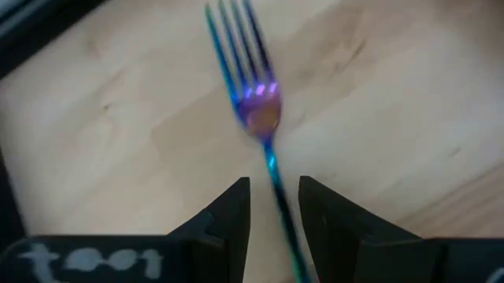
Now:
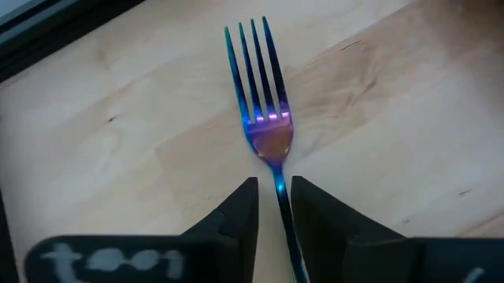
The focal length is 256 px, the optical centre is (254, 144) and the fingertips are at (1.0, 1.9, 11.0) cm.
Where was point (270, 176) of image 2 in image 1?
[262, 154]
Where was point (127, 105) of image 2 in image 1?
[120, 92]
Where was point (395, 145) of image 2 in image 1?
[385, 109]
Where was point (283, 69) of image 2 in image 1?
[270, 42]
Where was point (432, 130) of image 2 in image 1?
[423, 91]
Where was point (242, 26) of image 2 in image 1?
[223, 1]
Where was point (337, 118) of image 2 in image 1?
[325, 85]
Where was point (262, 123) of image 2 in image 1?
[250, 99]
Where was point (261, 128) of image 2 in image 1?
[250, 104]
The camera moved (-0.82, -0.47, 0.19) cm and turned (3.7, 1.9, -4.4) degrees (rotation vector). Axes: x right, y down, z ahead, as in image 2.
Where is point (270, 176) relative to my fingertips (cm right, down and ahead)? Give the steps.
Match in image 1: (262, 154)
Lens distortion: small
Corrected for the turn = (262, 154) rotated by (-3.7, -1.9, 4.4) degrees = (252, 171)
Parallax in x = 252 - 270 = -18 px
Pixels from centre = 252 - 254 = -2 px
Depth = (focal length * move right - pixels from centre * move ahead) / parallax = (256 * (-0.82) - (-2) * 0.19) / (-18) = (-209.92 - (-0.38)) / (-18) = -209.54 / (-18) = 11.6 cm
Right of the camera = (x - centre x) * depth / focal length = (270 - 254) * 11.6 / 256 = 0.7 cm
Down from the camera = (y - centre y) * depth / focal length = (176 - 144) * 11.6 / 256 = 1.4 cm
From the fingertips = (right, down, depth) - fingertips = (0.7, 1.4, 11.6) - (1.0, 1.9, 11.0) = (-0.3, -0.5, 0.6) cm
Between the fingers? maybe
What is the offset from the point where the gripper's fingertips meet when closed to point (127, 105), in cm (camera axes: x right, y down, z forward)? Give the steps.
Match in image 1: (120, 92)
Lens distortion: small
Corrected for the turn = (120, 92) rotated by (-3.7, -1.9, 4.4) degrees = (115, 98)
Parallax in x = 115 - 127 = -12 px
Pixels from centre = 115 - 254 = -139 px
Depth = (focal length * move right - pixels from centre * move ahead) / parallax = (256 * (-0.82) - (-139) * 0.19) / (-12) = (-209.92 - (-26.41)) / (-12) = -183.51 / (-12) = 15.3 cm
Right of the camera = (x - centre x) * depth / focal length = (127 - 254) * 15.3 / 256 = -7.6 cm
Down from the camera = (y - centre y) * depth / focal length = (105 - 144) * 15.3 / 256 = -2.3 cm
From the fingertips = (right, down, depth) - fingertips = (-7.6, -2.3, 15.3) - (1.0, 1.9, 11.0) = (-8.6, -4.2, 4.3) cm
Between the fingers? no
